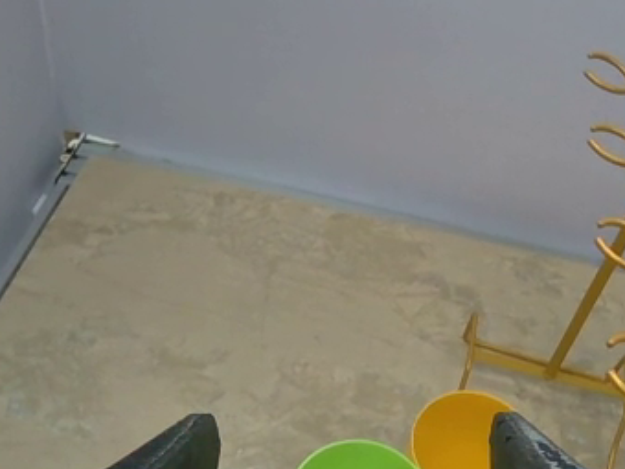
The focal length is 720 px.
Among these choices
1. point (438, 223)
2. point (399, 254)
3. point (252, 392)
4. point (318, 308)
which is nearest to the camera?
point (252, 392)

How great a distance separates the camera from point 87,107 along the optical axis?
0.829 meters

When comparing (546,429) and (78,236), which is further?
(78,236)

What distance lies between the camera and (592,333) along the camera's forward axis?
2.374 feet

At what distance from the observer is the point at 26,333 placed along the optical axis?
25.14 inches

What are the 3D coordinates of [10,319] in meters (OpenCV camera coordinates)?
(-0.262, 0.075, 0.649)

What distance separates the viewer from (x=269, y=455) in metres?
0.579

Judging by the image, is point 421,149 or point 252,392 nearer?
point 252,392

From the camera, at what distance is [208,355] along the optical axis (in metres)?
0.644

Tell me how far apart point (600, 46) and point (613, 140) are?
111mm

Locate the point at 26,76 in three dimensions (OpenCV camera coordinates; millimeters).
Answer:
(-275, -151, 746)

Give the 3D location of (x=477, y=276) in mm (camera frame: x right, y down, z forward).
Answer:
(178, 46, 761)

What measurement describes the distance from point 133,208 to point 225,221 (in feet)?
0.309

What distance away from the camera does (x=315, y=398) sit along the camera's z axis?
62.5 centimetres

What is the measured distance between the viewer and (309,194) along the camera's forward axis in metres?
0.823

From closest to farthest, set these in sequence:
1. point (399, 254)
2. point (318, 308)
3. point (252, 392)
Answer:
point (252, 392), point (318, 308), point (399, 254)

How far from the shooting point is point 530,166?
2.542ft

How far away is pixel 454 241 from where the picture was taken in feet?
2.615

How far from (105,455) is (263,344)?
0.167 m

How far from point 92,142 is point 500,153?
17.85 inches

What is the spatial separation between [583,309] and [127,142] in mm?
541

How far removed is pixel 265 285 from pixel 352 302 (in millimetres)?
87
